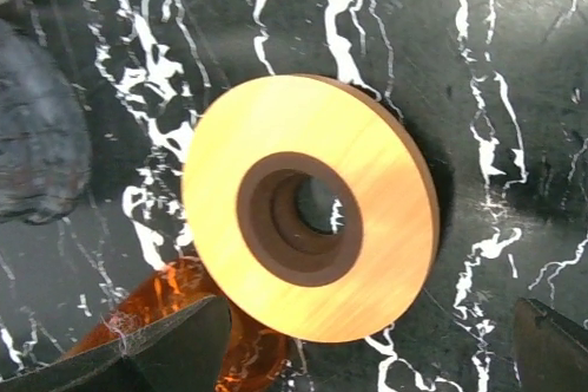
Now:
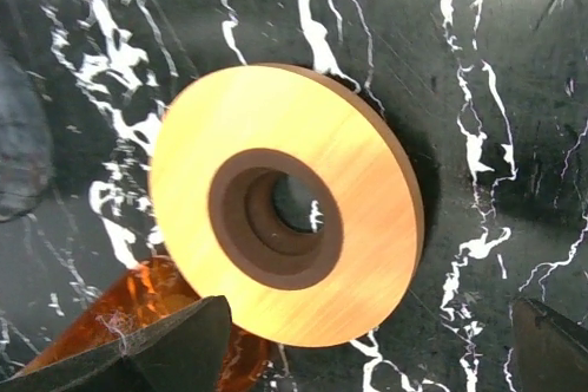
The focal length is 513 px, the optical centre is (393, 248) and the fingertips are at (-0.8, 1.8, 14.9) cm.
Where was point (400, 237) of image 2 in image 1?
[415, 237]
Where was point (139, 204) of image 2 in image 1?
[169, 208]
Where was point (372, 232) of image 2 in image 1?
[390, 232]
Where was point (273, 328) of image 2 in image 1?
[294, 325]
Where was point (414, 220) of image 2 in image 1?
[430, 221]
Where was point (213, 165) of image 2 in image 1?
[243, 168]
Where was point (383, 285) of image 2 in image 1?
[398, 283]
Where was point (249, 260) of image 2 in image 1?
[273, 258]
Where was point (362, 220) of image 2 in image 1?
[380, 220]
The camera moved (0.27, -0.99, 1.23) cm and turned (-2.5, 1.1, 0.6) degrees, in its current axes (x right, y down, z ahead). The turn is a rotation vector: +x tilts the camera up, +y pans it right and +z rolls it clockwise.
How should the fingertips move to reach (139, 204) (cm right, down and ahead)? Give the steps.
Match in image 1: (169, 208)
Lens distortion: small
With the camera's turn undone = (169, 208) rotated by (2.5, -1.1, -0.6) degrees = (156, 187)
Shift in x = 156 − 139 = 17 px
Pixels from centre = 156 − 393 = -237 px
Depth = (focal length × move right − pixels from centre × move ahead) ÷ shift = (513 × 0.27 − (-237) × 1.23) ÷ 17 = (138.51 − (-291.51)) ÷ 17 = 430.02 ÷ 17 = 25.3 cm
Right of the camera = (x − centre x) × depth ÷ focal length = (139 − 393) × 25.3 ÷ 513 = -12.5 cm
Down from the camera = (y − centre y) × depth ÷ focal length = (204 − 248) × 25.3 ÷ 513 = -2.2 cm
From the fingertips = (right, down, depth) − fingertips = (-12.5, -2.2, 25.3) − (-0.8, 1.8, 14.9) = (-11.7, -4.0, 10.4) cm
Is that point where the fingertips would close? no
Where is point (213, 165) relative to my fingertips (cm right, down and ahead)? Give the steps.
Match in image 1: (243, 168)
Lens distortion: small
With the camera's turn undone = (243, 168) rotated by (2.5, -1.1, -0.6) degrees = (230, 146)
Shift in y = 146 − 165 = -19 px
Pixels from centre = 146 − 248 = -102 px
Depth = (focal length × move down − pixels from centre × move ahead) ÷ shift = (513 × (-0.99) − (-102) × 1.23) ÷ (-19) = (-507.87 − (-125.46)) ÷ (-19) = -382.41 ÷ (-19) = 20.1 cm
Right of the camera = (x − centre x) × depth ÷ focal length = (213 − 393) × 20.1 ÷ 513 = -7.1 cm
Down from the camera = (y − centre y) × depth ÷ focal length = (165 − 248) × 20.1 ÷ 513 = -3.3 cm
From the fingertips = (right, down, depth) − fingertips = (-7.1, -3.3, 20.1) − (-0.8, 1.8, 14.9) = (-6.3, -5.1, 5.2) cm
Is that point where the fingertips would close? no
